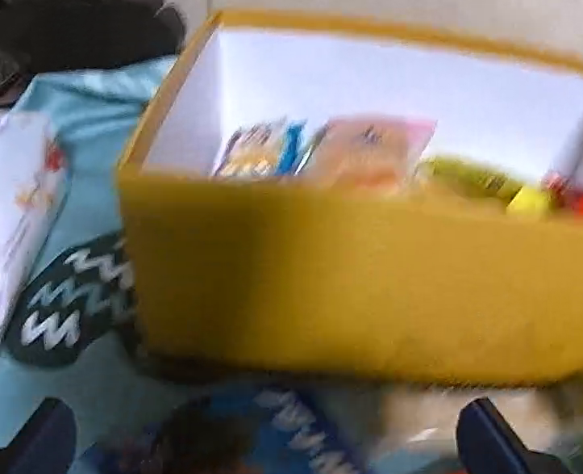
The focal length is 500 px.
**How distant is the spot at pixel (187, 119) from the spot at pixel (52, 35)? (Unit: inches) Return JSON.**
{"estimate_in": 9.5}

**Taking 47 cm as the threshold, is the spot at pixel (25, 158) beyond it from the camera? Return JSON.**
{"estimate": false}

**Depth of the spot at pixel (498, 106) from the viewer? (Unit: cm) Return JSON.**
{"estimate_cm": 37.0}

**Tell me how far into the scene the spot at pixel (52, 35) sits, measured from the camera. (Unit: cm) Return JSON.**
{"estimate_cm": 39.9}

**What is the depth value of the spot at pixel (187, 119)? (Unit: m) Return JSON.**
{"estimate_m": 0.271}

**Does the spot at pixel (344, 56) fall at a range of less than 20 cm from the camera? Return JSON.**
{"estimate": false}

